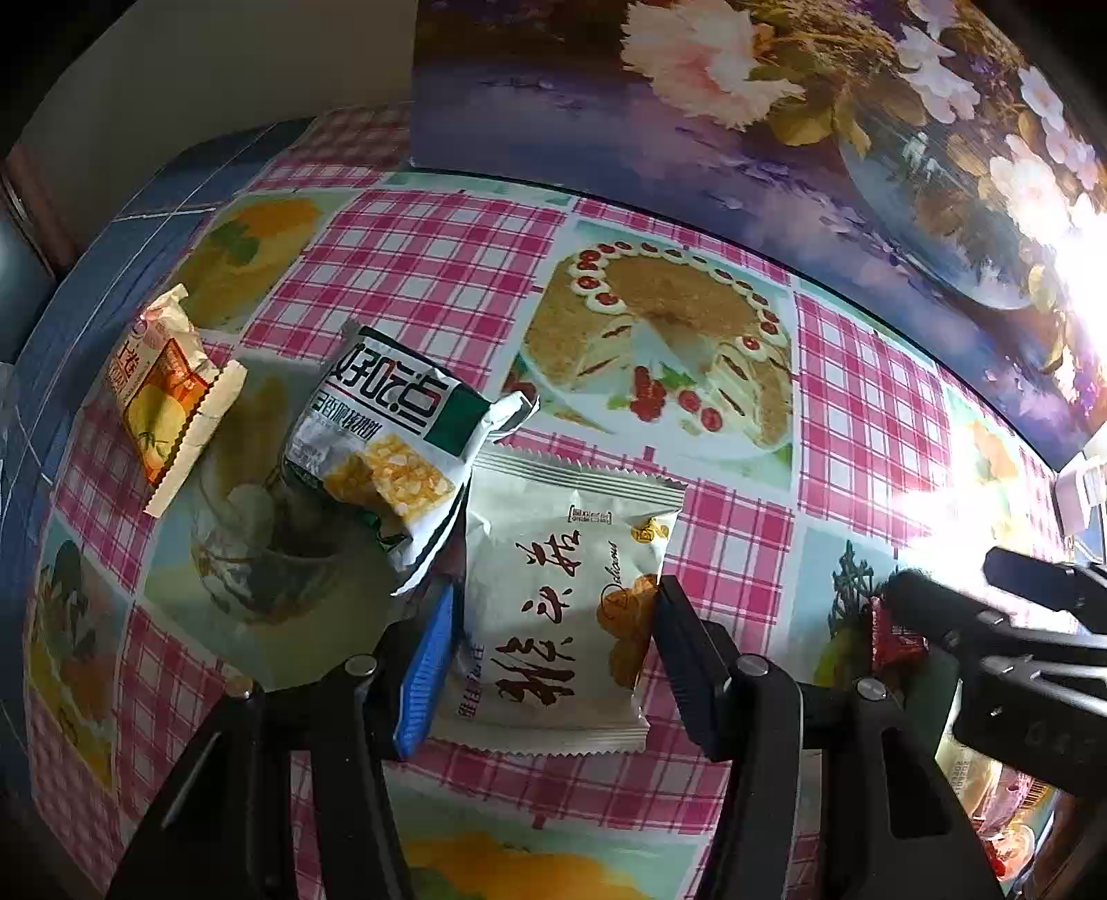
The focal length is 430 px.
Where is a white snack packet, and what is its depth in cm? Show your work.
Position in the image: (566, 545)
Endpoints: (465, 593), (651, 623)
Apparent size = √((651 - 465)² + (623 - 593)²) = 188 px
Actual size ≈ 5.1 cm
Distance from the camera = focal length × actual size / apparent size = 430 × 5.1 / 188 = 11.7 cm
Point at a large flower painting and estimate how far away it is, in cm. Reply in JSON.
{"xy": [728, 145], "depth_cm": 14.8}
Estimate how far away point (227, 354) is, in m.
0.149
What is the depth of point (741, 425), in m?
0.152
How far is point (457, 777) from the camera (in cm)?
10.6
